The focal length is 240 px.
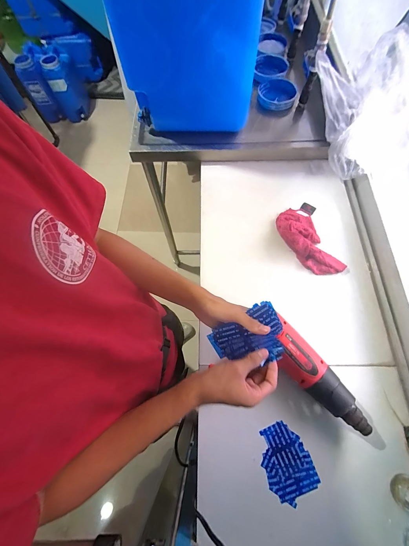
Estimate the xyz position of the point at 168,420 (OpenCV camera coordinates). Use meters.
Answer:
(-0.049, 0.201, 0.323)

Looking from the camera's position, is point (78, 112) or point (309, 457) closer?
point (309, 457)

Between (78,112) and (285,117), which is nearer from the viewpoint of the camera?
(285,117)

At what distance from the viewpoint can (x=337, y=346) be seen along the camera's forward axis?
0.526m

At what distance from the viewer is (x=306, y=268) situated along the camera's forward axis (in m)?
0.597

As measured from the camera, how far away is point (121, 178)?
81.24 inches

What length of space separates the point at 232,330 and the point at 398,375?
402 mm

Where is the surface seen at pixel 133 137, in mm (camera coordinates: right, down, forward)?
(-226, -428, 747)

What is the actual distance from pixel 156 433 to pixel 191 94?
29.53 inches

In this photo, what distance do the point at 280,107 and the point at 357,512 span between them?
3.360ft

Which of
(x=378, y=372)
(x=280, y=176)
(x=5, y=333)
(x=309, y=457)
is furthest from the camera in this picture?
(x=280, y=176)

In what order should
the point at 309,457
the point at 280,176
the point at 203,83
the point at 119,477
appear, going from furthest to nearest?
the point at 119,477 > the point at 280,176 > the point at 203,83 > the point at 309,457

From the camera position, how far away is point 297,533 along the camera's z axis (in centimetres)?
40.9

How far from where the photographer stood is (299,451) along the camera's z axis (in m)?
0.452

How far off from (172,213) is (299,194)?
1.178m

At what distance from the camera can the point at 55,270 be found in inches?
8.86

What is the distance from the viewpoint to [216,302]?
1.274ft

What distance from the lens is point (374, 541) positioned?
16.07 inches

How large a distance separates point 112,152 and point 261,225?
1952mm

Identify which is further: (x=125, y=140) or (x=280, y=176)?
(x=125, y=140)

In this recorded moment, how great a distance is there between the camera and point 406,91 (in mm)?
499

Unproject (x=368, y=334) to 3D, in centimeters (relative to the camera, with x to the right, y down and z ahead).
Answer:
(37.3, 13.9, 53.6)

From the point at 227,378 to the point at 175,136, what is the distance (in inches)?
27.85
